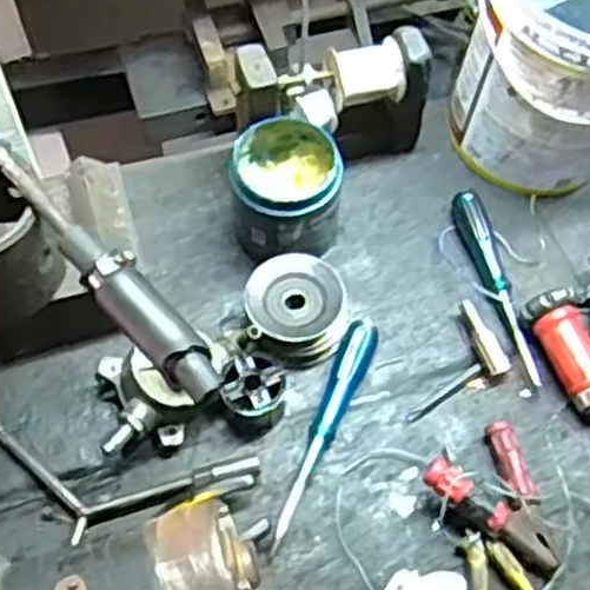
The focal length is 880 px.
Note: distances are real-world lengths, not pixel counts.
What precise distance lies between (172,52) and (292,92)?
0.433 m

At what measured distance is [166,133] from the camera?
3.572ft

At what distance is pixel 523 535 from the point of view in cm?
63.7

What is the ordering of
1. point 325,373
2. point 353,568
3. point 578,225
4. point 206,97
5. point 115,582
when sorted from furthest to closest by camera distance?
point 206,97 > point 578,225 > point 325,373 > point 353,568 > point 115,582

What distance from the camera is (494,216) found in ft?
2.625

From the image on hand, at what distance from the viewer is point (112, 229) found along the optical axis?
69.8 cm

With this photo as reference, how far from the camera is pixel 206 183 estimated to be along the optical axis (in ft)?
2.670

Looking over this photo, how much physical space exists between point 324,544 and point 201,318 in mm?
222

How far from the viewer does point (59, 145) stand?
1.378m

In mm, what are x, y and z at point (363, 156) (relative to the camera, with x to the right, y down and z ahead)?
(66, -134, 840)

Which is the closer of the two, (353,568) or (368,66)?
(353,568)

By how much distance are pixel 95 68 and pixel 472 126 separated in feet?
2.129

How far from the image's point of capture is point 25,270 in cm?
54.9

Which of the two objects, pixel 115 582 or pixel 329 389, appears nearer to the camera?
pixel 115 582

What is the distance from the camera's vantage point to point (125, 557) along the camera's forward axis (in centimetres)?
45.4

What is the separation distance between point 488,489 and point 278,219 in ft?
0.882

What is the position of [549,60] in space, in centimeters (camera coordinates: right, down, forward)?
(19.9, -18.3, 67.3)

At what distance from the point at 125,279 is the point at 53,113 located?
2.974ft

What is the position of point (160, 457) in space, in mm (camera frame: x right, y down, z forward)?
(-105, 128, 700)

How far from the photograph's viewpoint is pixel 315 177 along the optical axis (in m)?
0.760

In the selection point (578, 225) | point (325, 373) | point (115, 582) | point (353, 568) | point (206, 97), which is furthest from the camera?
point (206, 97)

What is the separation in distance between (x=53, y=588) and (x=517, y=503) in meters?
0.350

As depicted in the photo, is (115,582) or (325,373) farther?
(325,373)
